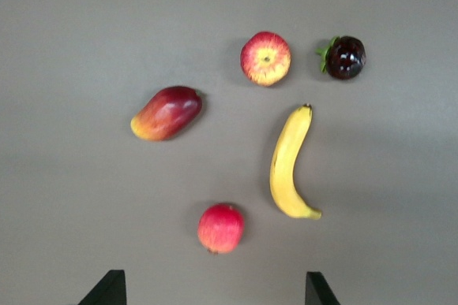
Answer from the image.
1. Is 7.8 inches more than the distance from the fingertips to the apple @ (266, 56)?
No.
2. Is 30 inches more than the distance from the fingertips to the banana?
Yes.
